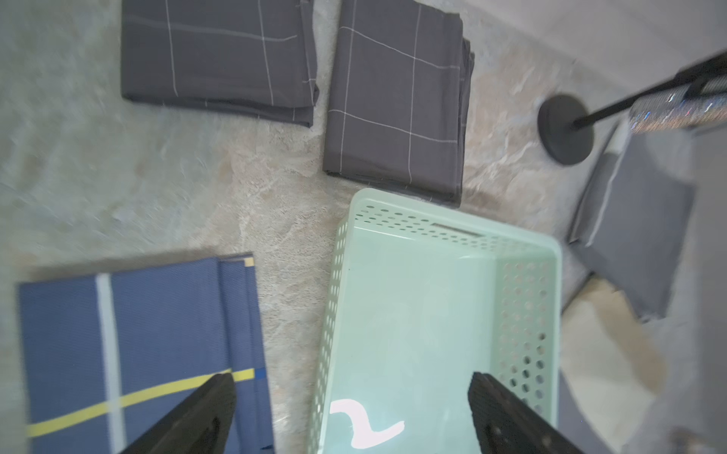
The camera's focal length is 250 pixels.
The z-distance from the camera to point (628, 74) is 0.469 metres.
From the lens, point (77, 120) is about 0.224 metres away.
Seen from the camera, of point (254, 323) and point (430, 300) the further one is point (430, 300).
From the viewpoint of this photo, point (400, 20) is 0.329 metres away.
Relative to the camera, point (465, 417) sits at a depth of 0.317 metres.
